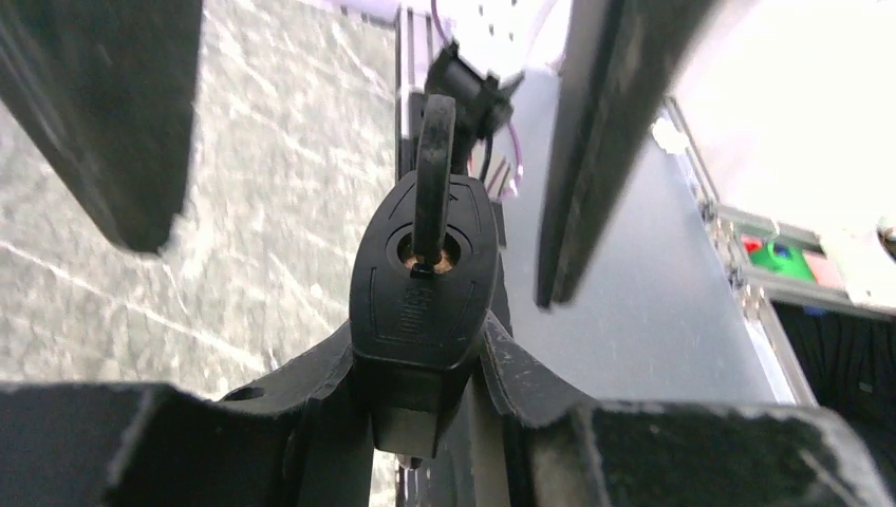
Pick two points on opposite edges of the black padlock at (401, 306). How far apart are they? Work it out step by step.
Real size: about 2.6 cm
Opposite edges: (349, 295), (481, 325)
Apparent size = sqrt((481 - 349)^2 + (325 - 295)^2) = 135 px
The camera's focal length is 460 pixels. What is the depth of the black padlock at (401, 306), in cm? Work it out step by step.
Depth = focal length * real size / apparent size = 460 * 2.6 / 135 = 8.9 cm
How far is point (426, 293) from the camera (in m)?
0.09
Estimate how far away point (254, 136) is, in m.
0.46
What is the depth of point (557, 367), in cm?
46.3
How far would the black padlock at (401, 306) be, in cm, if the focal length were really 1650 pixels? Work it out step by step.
Depth = focal length * real size / apparent size = 1650 * 2.6 / 135 = 31.8 cm
